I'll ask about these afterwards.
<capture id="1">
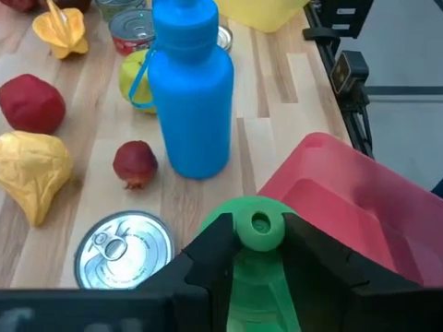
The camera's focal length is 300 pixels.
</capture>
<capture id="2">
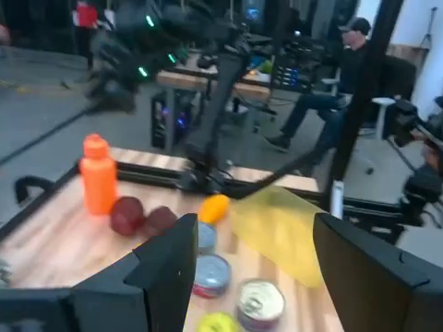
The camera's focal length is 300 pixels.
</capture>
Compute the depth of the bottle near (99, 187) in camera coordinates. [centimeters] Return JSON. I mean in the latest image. {"estimate_cm": 70.0}
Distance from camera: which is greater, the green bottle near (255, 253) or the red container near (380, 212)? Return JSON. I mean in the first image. {"estimate": "red container"}
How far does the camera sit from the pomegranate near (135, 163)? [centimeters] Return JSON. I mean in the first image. {"estimate_cm": 30.8}
